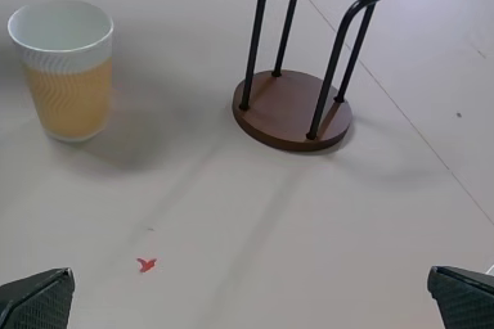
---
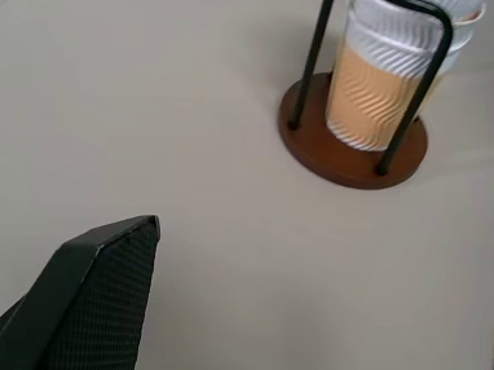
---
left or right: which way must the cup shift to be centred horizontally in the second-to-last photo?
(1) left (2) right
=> (2) right
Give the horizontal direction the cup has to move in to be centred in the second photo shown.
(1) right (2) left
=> (2) left
